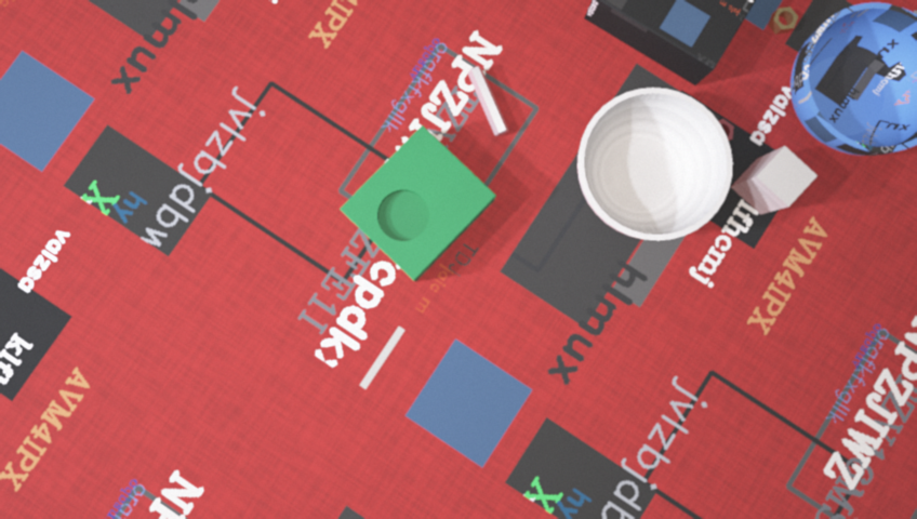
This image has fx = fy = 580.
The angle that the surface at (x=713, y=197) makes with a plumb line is 16 degrees.
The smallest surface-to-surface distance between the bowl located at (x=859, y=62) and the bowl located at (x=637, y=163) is 4.7 cm.
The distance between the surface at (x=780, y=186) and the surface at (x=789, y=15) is 11.3 cm.
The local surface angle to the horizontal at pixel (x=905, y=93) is 49 degrees.
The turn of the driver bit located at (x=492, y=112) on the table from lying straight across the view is 67 degrees.
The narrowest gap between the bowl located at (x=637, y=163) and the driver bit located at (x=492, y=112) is 4.4 cm.
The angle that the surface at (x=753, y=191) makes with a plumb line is 0 degrees.
